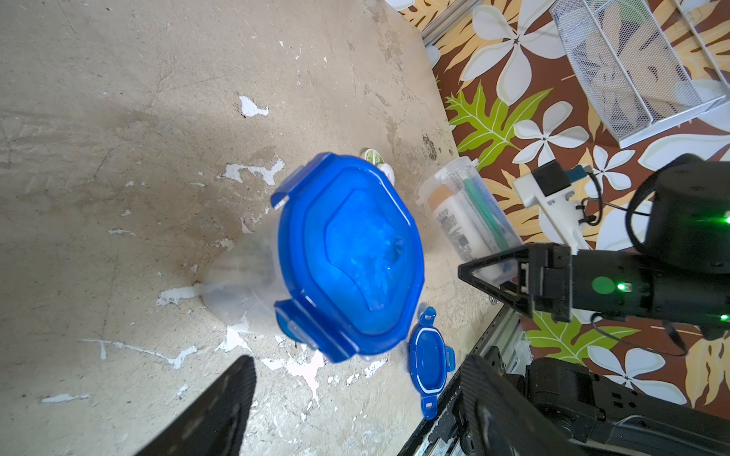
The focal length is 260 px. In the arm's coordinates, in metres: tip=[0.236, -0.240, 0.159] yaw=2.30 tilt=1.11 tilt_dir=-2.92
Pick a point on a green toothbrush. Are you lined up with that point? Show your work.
Green toothbrush: at (480, 209)
Where the gripper would land if it went straight down: (225, 360)
Offset right in the image ≈ 0.208 m
Offset up in the image ≈ 0.147 m
Image right, in the arm's axes = (cos(yaw), sin(yaw)) = (cos(2.30), sin(2.30)) = (-0.666, 0.746)
Image up, in the arm's axes = (-sin(yaw), cos(yaw)) = (-0.746, -0.666)
Move = offset right × image right + offset up × image up = 0.208 × (-0.666, 0.746) + 0.147 × (-0.746, -0.666) = (-0.248, 0.057) m
New position = tip + move = (0.236, -0.240) + (-0.248, 0.057) = (-0.012, -0.183) m
Length of the move = √((-0.248)² + 0.057²) = 0.254 m
Lined up (within 0.02 m)? 0.254 ≥ 0.02, so no
